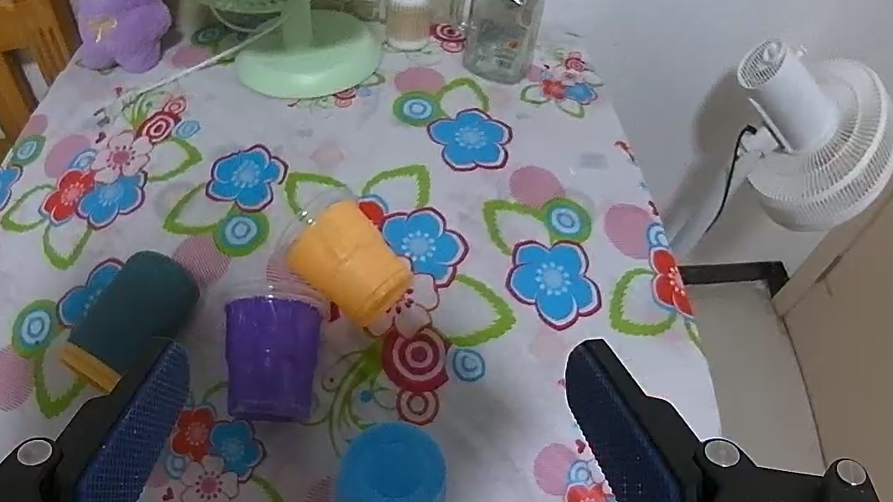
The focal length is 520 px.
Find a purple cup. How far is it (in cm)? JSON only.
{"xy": [271, 356], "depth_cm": 30.0}
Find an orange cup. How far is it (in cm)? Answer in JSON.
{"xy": [351, 263], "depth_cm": 34.7}
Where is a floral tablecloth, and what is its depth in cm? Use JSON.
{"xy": [548, 385], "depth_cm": 34.4}
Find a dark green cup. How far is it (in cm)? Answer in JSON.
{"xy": [134, 314], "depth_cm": 32.5}
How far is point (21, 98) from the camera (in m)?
0.709
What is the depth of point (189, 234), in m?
0.433
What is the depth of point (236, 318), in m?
0.314
